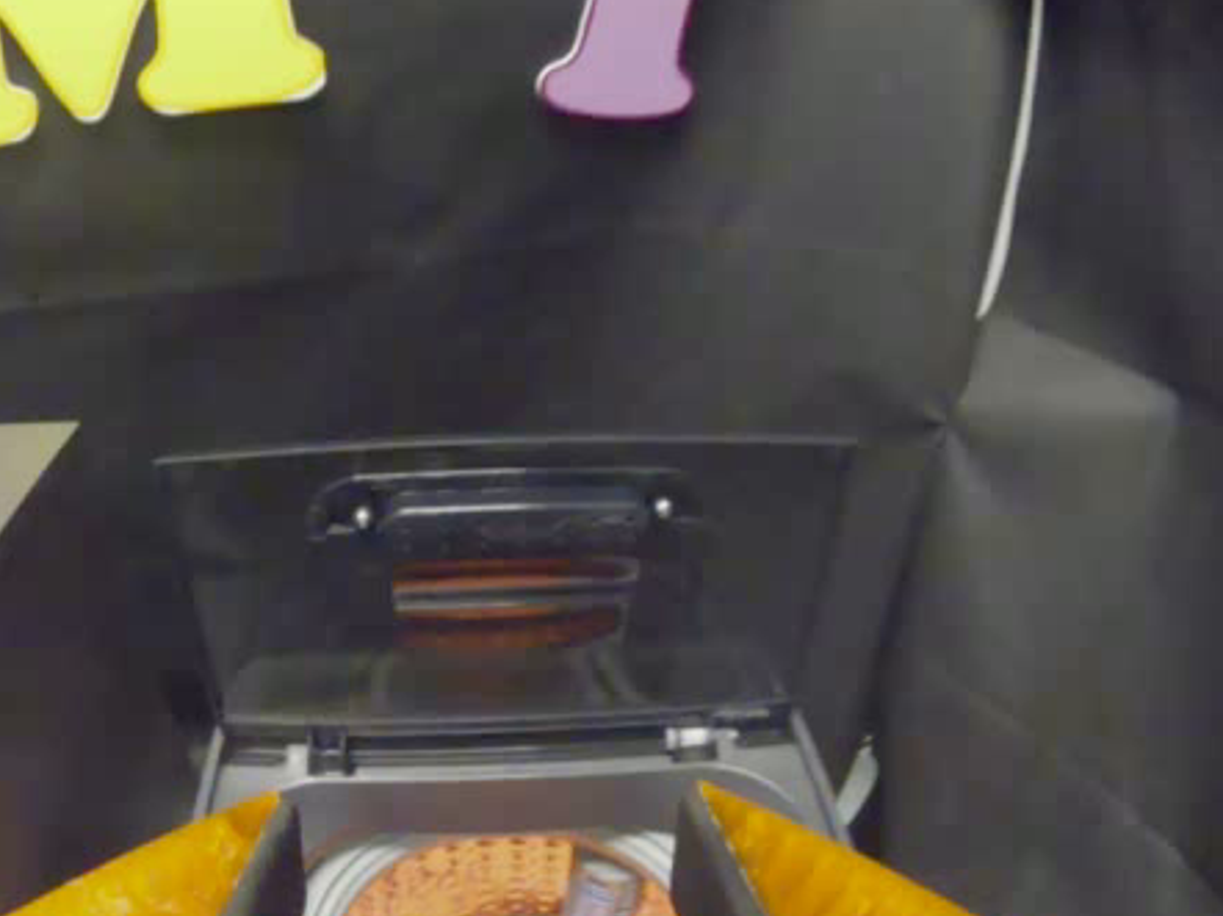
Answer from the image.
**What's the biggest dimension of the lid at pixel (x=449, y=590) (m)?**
around 0.338 m

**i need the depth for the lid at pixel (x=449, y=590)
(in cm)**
Somewhere near 45.1 cm.

